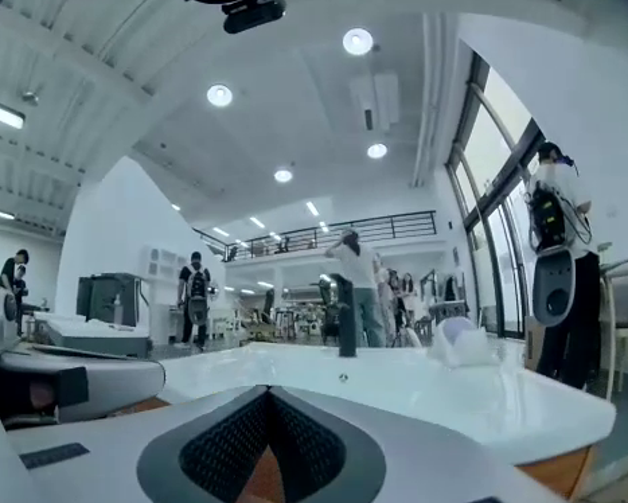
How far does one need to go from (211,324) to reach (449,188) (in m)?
6.984

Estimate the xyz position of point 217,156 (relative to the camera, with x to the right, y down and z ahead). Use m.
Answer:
(-2.929, -3.128, 5.833)

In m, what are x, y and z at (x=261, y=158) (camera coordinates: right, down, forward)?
(-1.549, -2.990, 6.119)

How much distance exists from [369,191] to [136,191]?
6.371 m

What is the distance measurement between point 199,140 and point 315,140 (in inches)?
130.99

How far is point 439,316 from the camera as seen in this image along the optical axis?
14.008 ft

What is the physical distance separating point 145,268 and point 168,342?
57.48 inches

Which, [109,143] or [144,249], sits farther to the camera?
[144,249]

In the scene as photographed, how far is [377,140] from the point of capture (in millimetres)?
5437

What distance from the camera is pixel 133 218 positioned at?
112.64 inches

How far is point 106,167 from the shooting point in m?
1.679

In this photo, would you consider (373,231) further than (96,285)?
Yes

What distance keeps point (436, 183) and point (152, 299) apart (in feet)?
24.354

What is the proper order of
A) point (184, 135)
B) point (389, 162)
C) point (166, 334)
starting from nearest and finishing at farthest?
point (166, 334) → point (184, 135) → point (389, 162)

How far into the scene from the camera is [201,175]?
644.1 cm

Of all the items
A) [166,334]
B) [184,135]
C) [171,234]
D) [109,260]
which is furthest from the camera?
[184,135]

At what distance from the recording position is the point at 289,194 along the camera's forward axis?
7262mm

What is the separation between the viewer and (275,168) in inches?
259.57

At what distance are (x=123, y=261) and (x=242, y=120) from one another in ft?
14.739

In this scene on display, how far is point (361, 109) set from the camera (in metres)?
4.613

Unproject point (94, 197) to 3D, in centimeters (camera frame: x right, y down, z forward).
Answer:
(-306.0, -96.6, 191.1)

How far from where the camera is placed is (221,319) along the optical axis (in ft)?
14.690

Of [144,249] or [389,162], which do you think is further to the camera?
[389,162]
